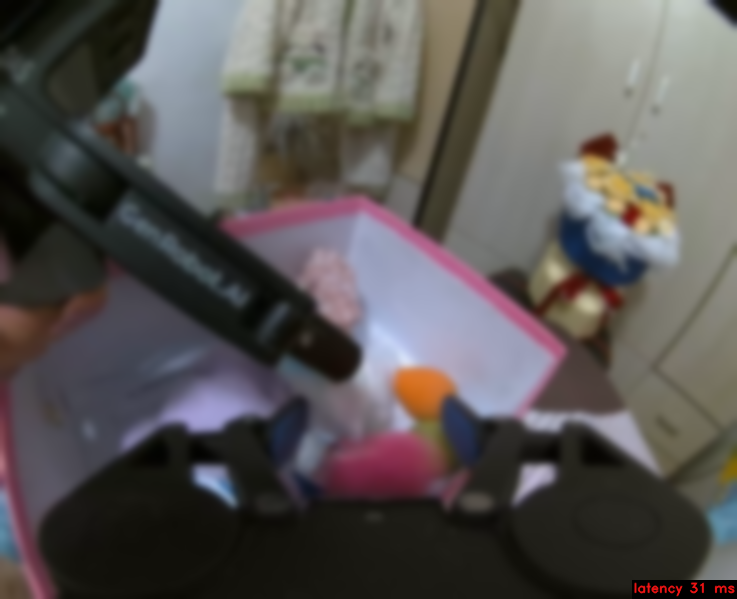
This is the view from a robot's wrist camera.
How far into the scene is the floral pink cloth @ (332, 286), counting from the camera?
The depth is 25.1 centimeters.
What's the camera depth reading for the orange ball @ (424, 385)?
The orange ball @ (424, 385) sits about 24.7 centimeters away.
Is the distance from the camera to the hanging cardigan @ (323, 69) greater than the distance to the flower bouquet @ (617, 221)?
yes
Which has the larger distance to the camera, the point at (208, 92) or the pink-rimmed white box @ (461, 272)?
The farther one is the point at (208, 92).
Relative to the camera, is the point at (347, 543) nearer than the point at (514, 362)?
yes
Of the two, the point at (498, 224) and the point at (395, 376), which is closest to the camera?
The point at (395, 376), by the look of it.
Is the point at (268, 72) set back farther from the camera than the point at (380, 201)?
no
